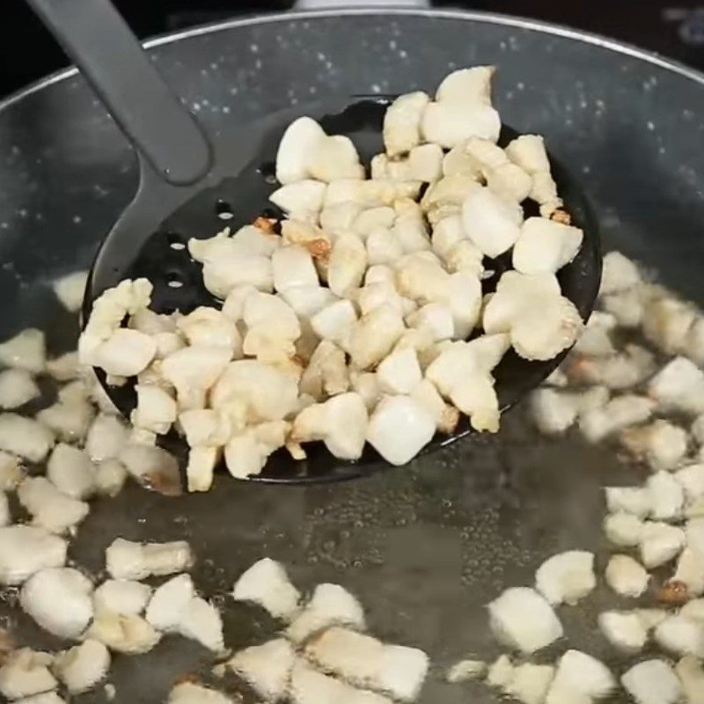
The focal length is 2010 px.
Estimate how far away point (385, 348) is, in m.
0.426
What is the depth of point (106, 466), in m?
0.488
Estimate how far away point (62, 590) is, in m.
0.460
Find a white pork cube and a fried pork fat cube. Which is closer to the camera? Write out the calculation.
White pork cube: pixel (146, 559), depth: about 46.7 cm
Fried pork fat cube: pixel (532, 315), depth: about 42.3 cm
Comparison: 42.3 < 46.7
Closer: fried pork fat cube
